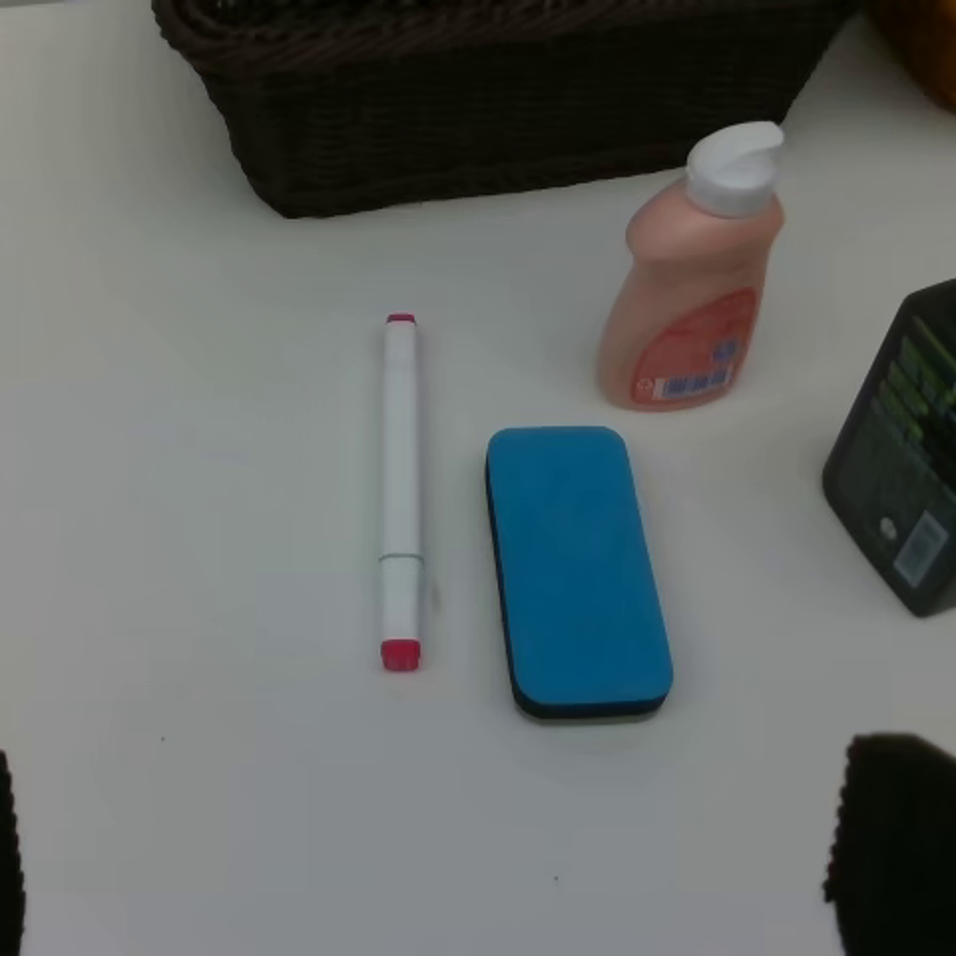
<question>If a camera held a short fixed distance away must tile images to capture a whole object, which of the bottle located at (682, 323) or the white cap located at (733, 170) would need fewer tiles?</question>
<answer>The white cap.</answer>
<question>Would nudging the camera rightward bring the white cap located at (733, 170) closer to the middle of the view?</question>
<answer>Yes.</answer>
<question>Working up from the photo's lower edge, would the white cap located at (733, 170) be met later than the marker located at (403, 502)?</question>
<answer>Yes.</answer>
<question>If the wrist camera were rolled a full turn about its viewing axis before the shot, which side of the bottle located at (682, 323) would the marker located at (403, 502) appear on, left or right?</question>
<answer>Left.</answer>
<question>If y coordinates were measured upward from the bottom edge of the photo, which of the white cap located at (733, 170) or the marker located at (403, 502) would have the smaller y?</question>
<answer>The marker.</answer>
